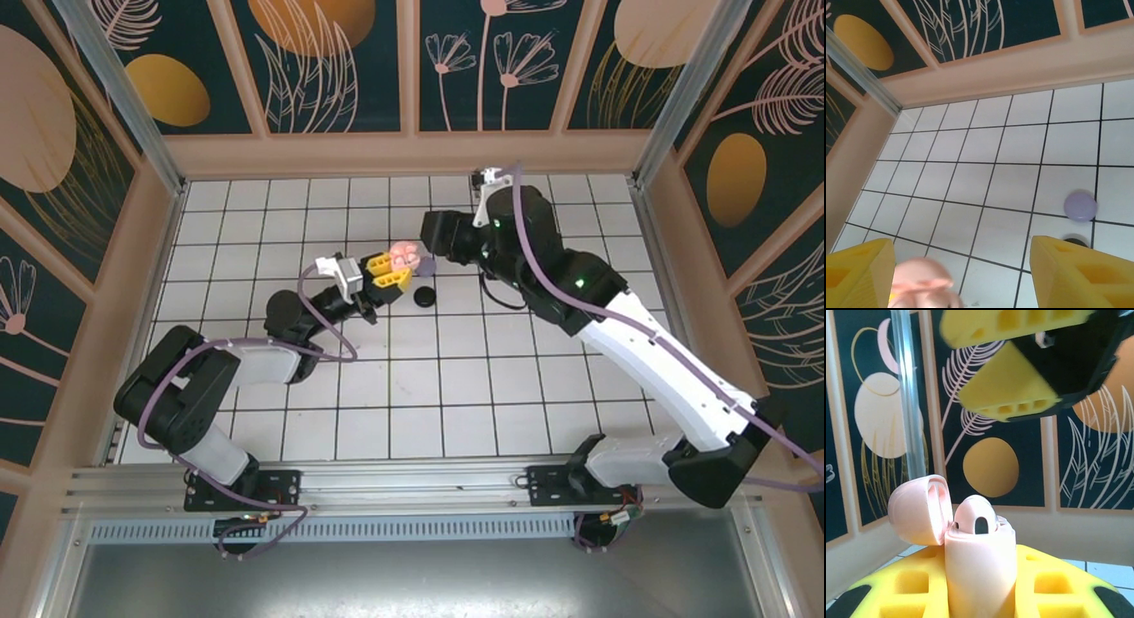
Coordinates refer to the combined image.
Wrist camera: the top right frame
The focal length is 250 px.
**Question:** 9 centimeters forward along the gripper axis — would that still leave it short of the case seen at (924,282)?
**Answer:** no

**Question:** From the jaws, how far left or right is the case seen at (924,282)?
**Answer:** 0.8 inches left, more or less.

